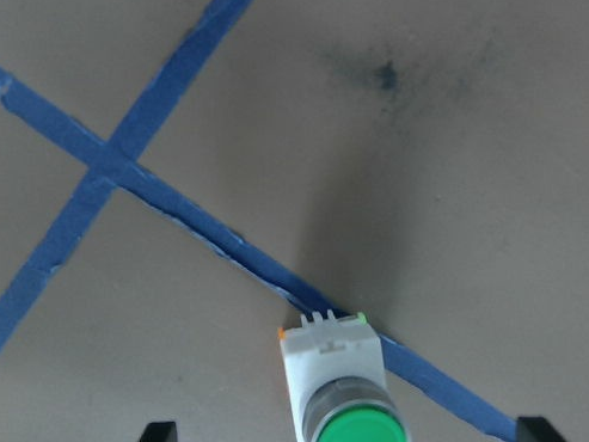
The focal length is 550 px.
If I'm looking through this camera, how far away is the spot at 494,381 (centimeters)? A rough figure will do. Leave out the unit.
21
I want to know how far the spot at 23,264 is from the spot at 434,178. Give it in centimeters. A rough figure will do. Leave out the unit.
14
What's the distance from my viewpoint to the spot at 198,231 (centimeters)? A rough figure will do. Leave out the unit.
19
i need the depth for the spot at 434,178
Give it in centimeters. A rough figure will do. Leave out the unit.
20
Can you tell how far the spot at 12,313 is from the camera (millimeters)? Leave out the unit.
184
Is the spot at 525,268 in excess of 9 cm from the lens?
Yes
